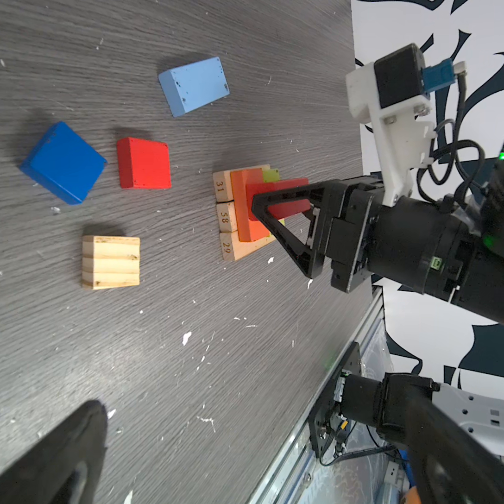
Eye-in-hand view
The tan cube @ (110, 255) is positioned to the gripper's left.
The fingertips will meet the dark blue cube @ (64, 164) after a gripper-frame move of 0.097 metres to the left, 0.048 metres up and 0.103 metres forward.
